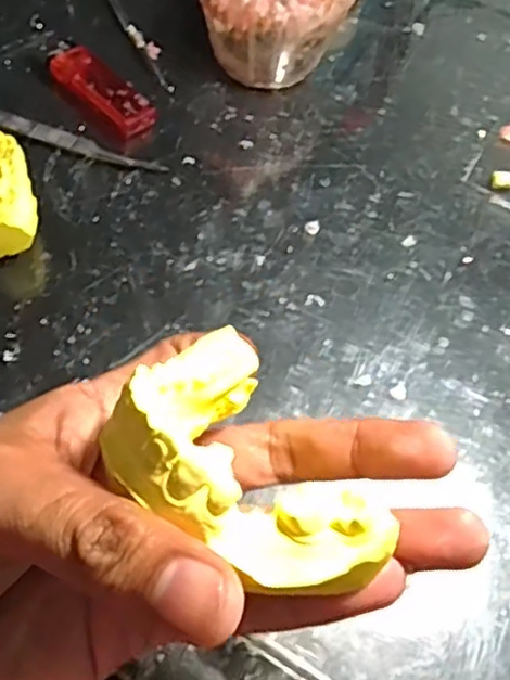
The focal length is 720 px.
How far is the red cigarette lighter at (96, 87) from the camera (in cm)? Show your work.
Opposite edges: (57, 53), (149, 130)
Physical span ≈ 6.4 cm
Span in the image = √((149 - 57)² + (130 - 53)²) = 120 px
Depth = focal length · physical span / span in the image = 720 · 6.4 / 120 = 38.4 cm
